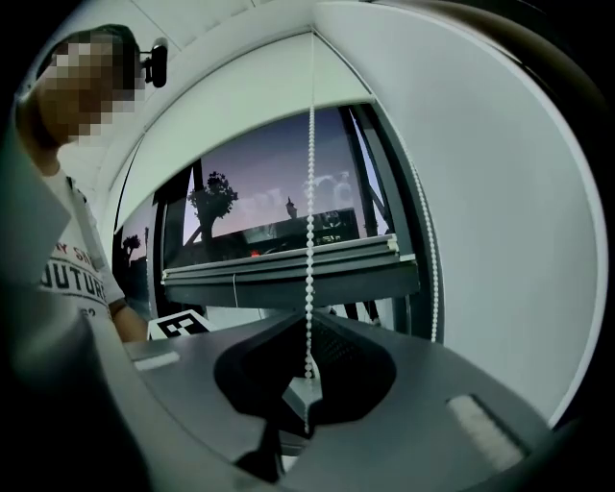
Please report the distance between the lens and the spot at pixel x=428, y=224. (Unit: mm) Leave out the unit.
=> 231
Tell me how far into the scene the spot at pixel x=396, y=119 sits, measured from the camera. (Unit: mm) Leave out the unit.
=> 252
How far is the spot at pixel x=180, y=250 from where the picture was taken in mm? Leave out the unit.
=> 457
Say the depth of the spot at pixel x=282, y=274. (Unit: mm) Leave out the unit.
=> 318
